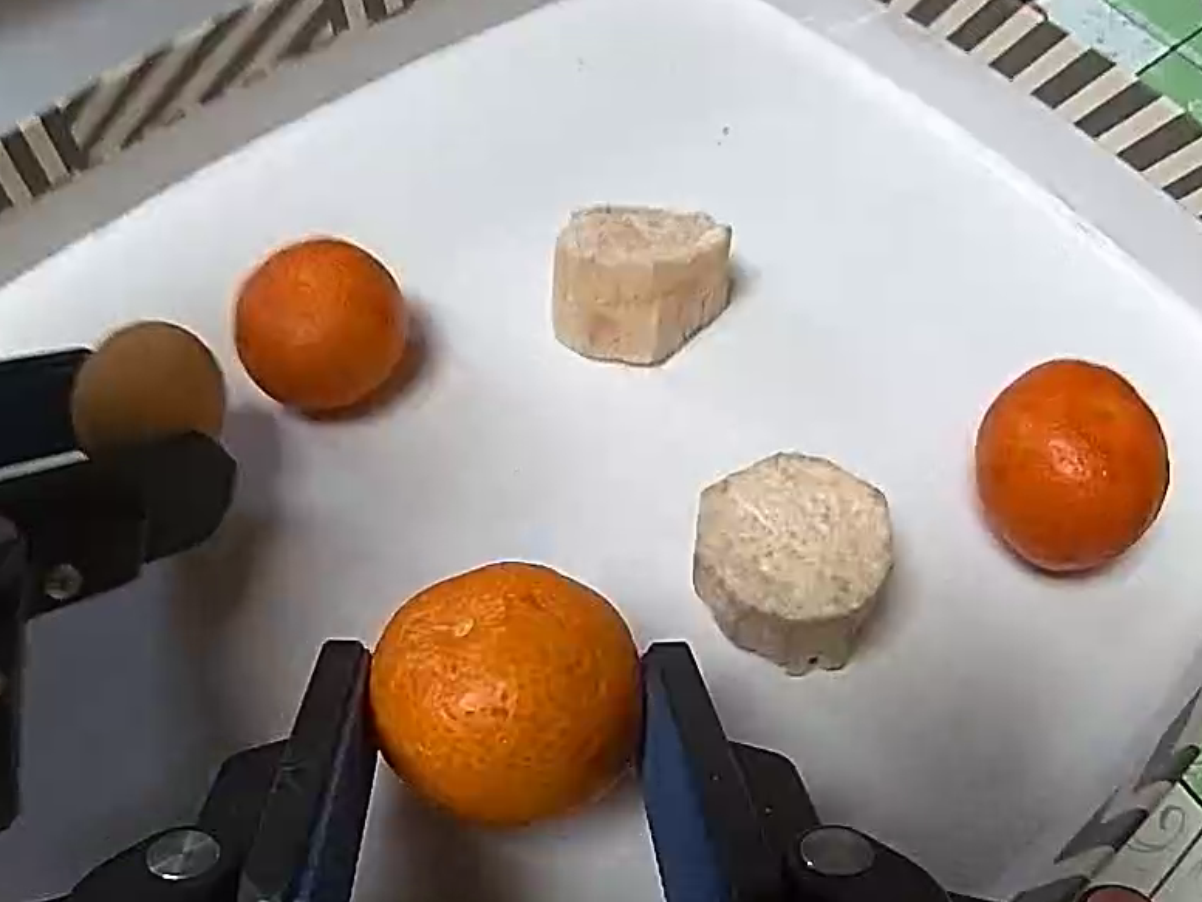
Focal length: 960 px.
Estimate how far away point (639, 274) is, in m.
0.16
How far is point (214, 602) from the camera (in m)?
0.15
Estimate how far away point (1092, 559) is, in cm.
12.5
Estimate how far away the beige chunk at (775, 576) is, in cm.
14.0
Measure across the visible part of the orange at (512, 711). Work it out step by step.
Actual span ~ 3.1 cm
Endpoints: (466, 573), (547, 816)
Span in the image = sqrt((547 - 466)**2 + (816 - 573)**2) = 256 px
